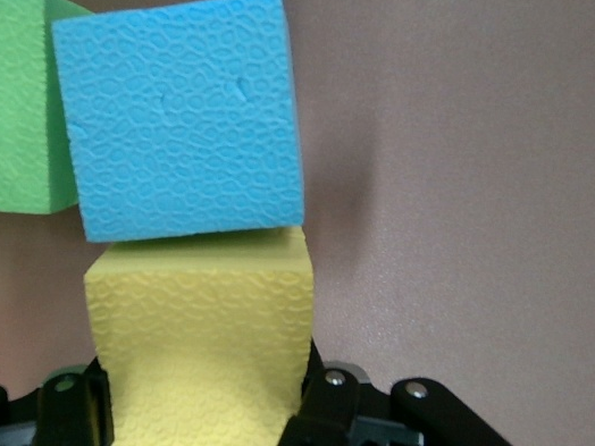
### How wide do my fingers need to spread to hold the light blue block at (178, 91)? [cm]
5.8cm

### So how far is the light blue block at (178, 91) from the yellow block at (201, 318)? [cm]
5.7cm

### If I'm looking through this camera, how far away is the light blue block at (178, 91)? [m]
0.109m

